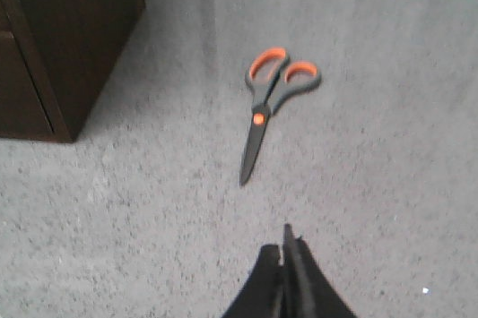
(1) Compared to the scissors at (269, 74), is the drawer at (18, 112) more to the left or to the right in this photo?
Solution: left
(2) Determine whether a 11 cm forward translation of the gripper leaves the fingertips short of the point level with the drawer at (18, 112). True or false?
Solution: true
